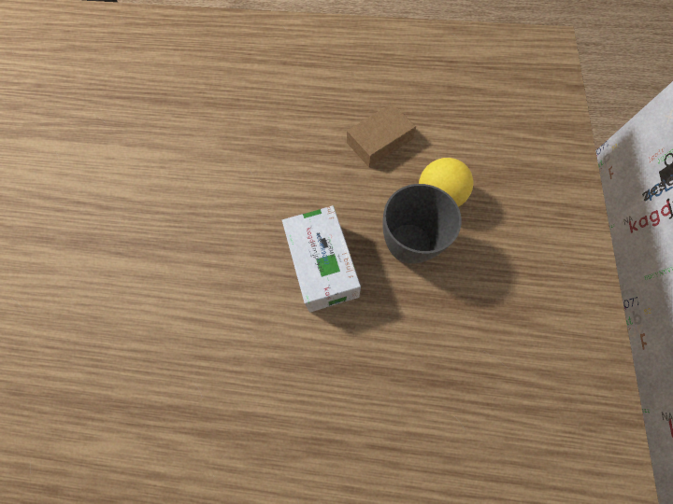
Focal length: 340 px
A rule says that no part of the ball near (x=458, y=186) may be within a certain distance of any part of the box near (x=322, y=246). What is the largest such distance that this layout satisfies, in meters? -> 0.115 meters
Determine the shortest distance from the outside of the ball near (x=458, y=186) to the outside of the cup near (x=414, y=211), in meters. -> 0.013 meters
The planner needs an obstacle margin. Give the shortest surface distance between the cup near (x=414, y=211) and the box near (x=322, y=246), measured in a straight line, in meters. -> 0.044 meters
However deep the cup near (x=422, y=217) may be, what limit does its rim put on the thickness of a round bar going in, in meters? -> 0.079 meters
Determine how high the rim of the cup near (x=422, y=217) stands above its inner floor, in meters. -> 0.076 meters
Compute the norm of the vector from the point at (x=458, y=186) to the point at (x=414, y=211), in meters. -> 0.059 meters
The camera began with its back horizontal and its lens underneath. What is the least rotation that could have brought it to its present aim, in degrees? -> 20 deg
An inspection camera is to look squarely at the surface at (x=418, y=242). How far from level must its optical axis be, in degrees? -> 90 deg
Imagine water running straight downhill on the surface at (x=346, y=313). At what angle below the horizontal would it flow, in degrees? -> 0 deg
